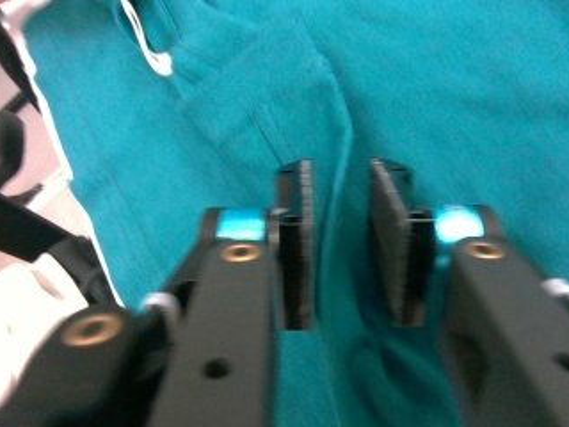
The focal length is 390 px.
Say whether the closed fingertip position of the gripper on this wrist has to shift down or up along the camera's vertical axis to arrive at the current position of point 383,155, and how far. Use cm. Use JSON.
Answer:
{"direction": "up", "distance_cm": 2.6}

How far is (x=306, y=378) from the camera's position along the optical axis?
10.7 centimetres

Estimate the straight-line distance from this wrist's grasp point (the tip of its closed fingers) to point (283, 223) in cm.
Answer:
3.0

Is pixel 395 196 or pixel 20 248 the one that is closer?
pixel 395 196

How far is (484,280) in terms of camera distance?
6.4cm

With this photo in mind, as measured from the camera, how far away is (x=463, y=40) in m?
0.111

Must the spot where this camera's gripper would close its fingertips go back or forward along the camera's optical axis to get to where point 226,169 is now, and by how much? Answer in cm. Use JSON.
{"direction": "forward", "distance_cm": 4.3}

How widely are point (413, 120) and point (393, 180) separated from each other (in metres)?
0.028

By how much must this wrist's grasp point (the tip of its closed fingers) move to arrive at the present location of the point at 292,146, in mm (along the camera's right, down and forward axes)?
(-13, -32, 26)

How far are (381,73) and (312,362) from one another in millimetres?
92

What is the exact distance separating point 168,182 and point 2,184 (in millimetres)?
250

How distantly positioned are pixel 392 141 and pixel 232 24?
0.334 feet

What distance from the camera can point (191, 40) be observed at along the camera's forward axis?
18.1cm

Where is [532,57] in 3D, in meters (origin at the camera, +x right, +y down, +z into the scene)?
(0.073, -0.046, 0.108)

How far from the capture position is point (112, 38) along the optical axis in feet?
0.704

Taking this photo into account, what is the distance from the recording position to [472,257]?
0.230ft

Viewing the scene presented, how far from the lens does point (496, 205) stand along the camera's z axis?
0.313 feet

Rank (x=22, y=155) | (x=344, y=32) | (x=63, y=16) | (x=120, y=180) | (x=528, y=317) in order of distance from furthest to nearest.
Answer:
(x=22, y=155), (x=63, y=16), (x=120, y=180), (x=344, y=32), (x=528, y=317)

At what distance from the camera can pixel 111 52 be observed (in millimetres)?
212

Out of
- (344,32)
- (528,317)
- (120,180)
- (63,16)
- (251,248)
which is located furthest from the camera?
(63,16)

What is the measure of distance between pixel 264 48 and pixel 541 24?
0.323 feet

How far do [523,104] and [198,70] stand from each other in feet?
0.432

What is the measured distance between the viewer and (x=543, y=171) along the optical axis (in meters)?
0.100

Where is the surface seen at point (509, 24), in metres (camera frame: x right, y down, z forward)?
(0.069, -0.058, 0.114)

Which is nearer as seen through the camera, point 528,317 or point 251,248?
point 528,317

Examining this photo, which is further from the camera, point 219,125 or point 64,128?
point 64,128

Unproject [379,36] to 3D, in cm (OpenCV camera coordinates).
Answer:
(3.2, -6.0, 12.9)
